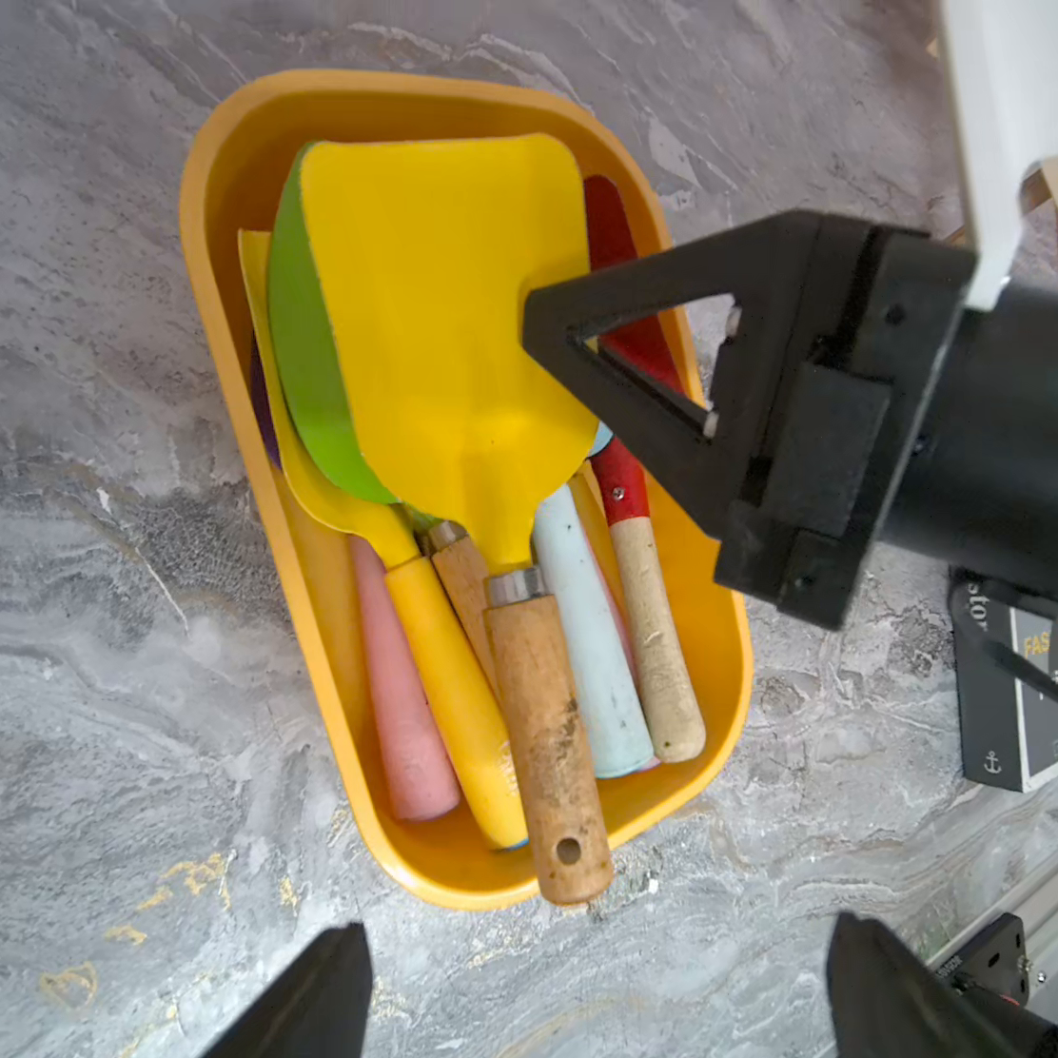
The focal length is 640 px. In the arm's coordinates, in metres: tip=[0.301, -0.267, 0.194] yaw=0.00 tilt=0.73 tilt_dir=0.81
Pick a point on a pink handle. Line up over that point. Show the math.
Pink handle: pixel (401, 712)
Spot straight below the gripper: (372, 754)
Error right in the picture ≈ 0.008 m
Error up in the picture ≈ 0.014 m
Picture right, in the arm's axes = (cos(yaw), sin(yaw)) = (cos(0.00), sin(0.00)) = (1.000, 0.000)
Picture up, in the arm's axes = (-sin(yaw), cos(yaw)) = (0.000, 1.000)
Move = error right × picture right + error up × picture up = 0.008 × (1.000, 0.000) + 0.014 × (0.000, 1.000) = (0.008, 0.014) m
Target = tip + move = (0.301, -0.267) + (0.008, 0.014) = (0.309, -0.253) m
Distance to move = √(0.008² + 0.014²) = 0.016 m
Lined up to begin with (within 0.02 m)? 0.016 < 0.02, so yes
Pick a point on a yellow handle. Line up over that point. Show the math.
Yellow handle: pixel (456, 681)
Spot straight below the gripper: (372, 754)
Error right in the picture ≈ 0.022 m
Error up in the picture ≈ 0.024 m
Picture right, in the arm's axes = (cos(yaw), sin(yaw)) = (cos(0.00), sin(0.00)) = (1.000, 0.000)
Picture up, in the arm's axes = (-sin(yaw), cos(yaw)) = (0.000, 1.000)
Move = error right × picture right + error up × picture up = 0.022 × (1.000, 0.000) + 0.024 × (0.000, 1.000) = (0.022, 0.024) m
Target = tip + move = (0.301, -0.267) + (0.022, 0.024) = (0.323, -0.243) m
Distance to move = √(0.022² + 0.024²) = 0.033 m
Lined up to begin with (within 0.02 m)? 0.033 ≥ 0.02, so no
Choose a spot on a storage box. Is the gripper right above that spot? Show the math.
Storage box: pixel (439, 876)
Spot straight below the gripper: (372, 754)
Error right in the picture ≈ 0.013 m
Error up in the picture ≈ -0.032 m
Picture right, in the arm's axes = (cos(yaw), sin(yaw)) = (cos(0.00), sin(0.00)) = (1.000, 0.000)
Picture up, in the arm's axes = (-sin(yaw), cos(yaw)) = (0.000, 1.000)
Move = error right × picture right + error up × picture up = 0.013 × (1.000, 0.000) + (-0.032) × (0.000, 1.000) = (0.013, -0.032) m
Target = tip + move = (0.301, -0.267) + (0.013, -0.032) = (0.314, -0.299) m
Distance to move = √(0.013² + (-0.032)²) = 0.035 m
Lined up (within 0.02 m)? 0.035 ≥ 0.02, so no
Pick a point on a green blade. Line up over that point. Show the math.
Green blade: pixel (305, 364)
Spot straight below the gripper: (372, 754)
Error right in the picture ≈ -0.030 m
Error up in the picture ≈ 0.105 m
Picture right, in the arm's axes = (cos(yaw), sin(yaw)) = (cos(0.00), sin(0.00)) = (1.000, 0.000)
Picture up, in the arm's axes = (-sin(yaw), cos(yaw)) = (0.000, 1.000)
Move = error right × picture right + error up × picture up = -0.030 × (1.000, 0.000) + 0.105 × (0.000, 1.000) = (-0.030, 0.105) m
Target = tip + move = (0.301, -0.267) + (-0.030, 0.105) = (0.271, -0.162) m
Distance to move = √((-0.030)² + 0.105²) = 0.109 m
Lined up to begin with (within 0.02 m)? 0.109 ≥ 0.02, so no
